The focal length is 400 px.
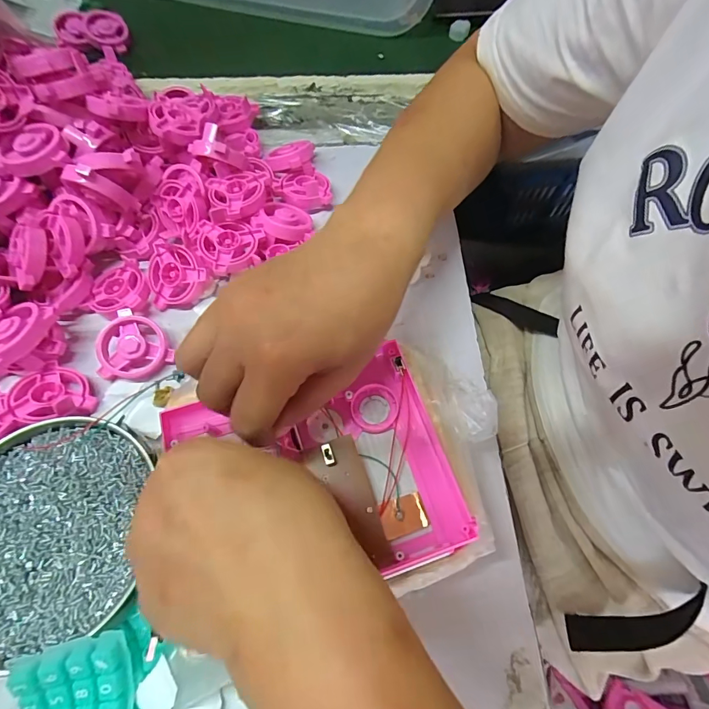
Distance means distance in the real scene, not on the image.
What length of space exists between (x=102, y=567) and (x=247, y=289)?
206mm

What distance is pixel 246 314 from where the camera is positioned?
0.178 m

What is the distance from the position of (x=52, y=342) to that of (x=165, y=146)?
202 mm

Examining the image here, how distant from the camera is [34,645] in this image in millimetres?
229

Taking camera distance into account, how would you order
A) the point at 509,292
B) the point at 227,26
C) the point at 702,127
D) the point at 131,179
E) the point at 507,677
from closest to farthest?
the point at 702,127 < the point at 507,677 < the point at 131,179 < the point at 509,292 < the point at 227,26

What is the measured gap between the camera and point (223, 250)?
0.331 m

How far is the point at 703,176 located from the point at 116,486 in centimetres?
36.7

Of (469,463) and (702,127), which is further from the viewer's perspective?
(469,463)

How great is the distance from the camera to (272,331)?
0.172m

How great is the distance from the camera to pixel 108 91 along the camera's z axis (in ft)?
1.106

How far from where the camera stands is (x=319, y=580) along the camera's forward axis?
0.125 m

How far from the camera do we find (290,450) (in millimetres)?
252

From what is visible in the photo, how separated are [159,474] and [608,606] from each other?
1.119 ft

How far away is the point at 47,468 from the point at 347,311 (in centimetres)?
23.2

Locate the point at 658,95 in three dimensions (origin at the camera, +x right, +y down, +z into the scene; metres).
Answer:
(0.154, -0.131, 0.199)

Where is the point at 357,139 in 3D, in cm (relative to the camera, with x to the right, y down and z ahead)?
(0.3, -23.8, 43.7)

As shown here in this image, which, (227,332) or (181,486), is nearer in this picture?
(181,486)

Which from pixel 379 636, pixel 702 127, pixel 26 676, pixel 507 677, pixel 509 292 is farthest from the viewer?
pixel 509 292

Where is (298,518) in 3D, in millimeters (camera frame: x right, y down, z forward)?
(-20, 58, 142)

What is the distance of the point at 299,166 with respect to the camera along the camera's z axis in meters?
0.385

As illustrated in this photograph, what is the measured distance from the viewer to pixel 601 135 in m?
0.231

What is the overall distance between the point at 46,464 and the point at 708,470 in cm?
37.2

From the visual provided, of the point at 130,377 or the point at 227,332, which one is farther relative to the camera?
the point at 130,377
